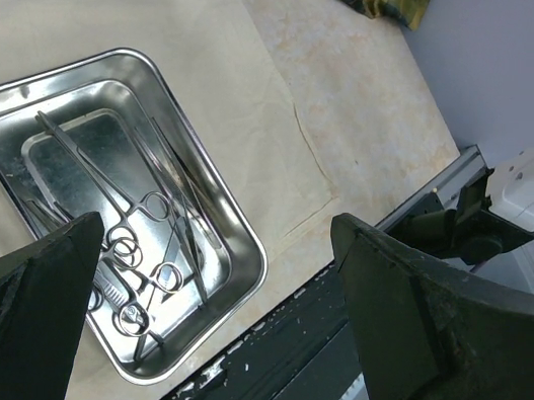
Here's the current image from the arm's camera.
Q: How far sideways must you move the gripper to be aligned with the tray at (111, 103)?
1. 0.098 m to the left
2. 0.098 m to the right
A: 1
Q: 0.28 m forward along the gripper axis — would that still leave it short of the tray at (111, 103)?
1. Yes
2. No
A: 2
